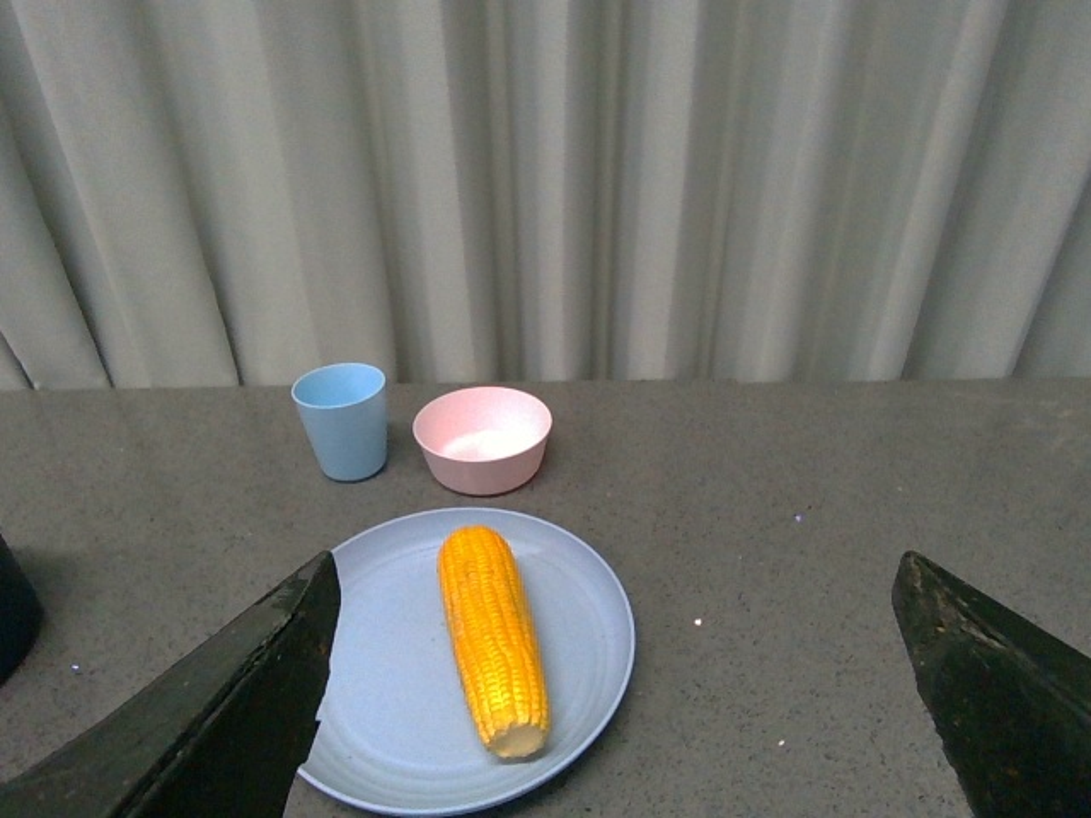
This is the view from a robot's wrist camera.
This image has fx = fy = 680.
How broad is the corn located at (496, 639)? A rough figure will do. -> ~5 centimeters.
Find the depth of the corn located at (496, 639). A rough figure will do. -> ~37 centimeters.
